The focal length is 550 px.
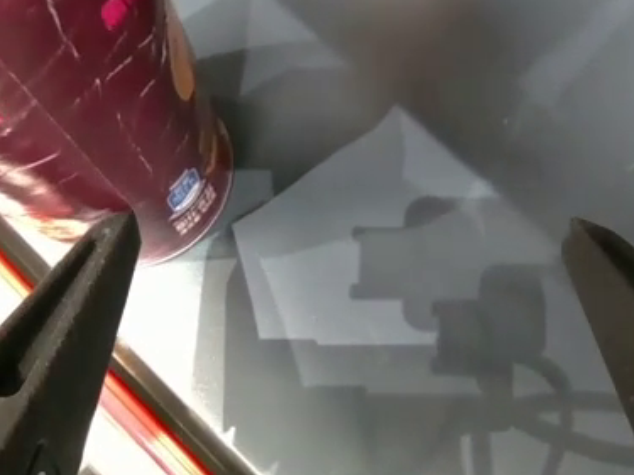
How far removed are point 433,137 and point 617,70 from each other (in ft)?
0.265

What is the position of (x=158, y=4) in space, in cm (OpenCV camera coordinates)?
(-2.8, -4.0, 9.7)

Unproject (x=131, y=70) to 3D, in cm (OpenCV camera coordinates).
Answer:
(-3.3, -2.9, 9.8)

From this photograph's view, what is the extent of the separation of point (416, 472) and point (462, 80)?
0.467 feet

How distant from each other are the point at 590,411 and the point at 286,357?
0.103 metres

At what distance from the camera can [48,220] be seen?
125 mm

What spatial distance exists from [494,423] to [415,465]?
3.0 centimetres

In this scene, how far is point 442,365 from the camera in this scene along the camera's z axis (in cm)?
18.5

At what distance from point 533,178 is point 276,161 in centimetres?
9.4

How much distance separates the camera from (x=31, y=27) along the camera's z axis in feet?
0.254

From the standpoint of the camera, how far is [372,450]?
17.6 centimetres

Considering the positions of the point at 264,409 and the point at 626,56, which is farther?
the point at 626,56

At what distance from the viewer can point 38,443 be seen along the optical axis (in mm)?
75

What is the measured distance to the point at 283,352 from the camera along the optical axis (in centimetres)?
18.3

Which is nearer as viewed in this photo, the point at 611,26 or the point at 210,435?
the point at 210,435

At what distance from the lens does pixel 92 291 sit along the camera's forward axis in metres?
0.096

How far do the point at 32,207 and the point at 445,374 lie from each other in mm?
133

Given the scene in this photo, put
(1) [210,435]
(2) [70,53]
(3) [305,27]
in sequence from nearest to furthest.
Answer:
(2) [70,53], (1) [210,435], (3) [305,27]

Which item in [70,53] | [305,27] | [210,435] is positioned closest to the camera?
[70,53]

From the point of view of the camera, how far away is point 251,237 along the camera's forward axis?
19.3 centimetres

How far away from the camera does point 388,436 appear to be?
0.582ft

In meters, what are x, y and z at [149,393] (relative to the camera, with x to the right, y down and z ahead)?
(-0.054, 0.050, 0.179)
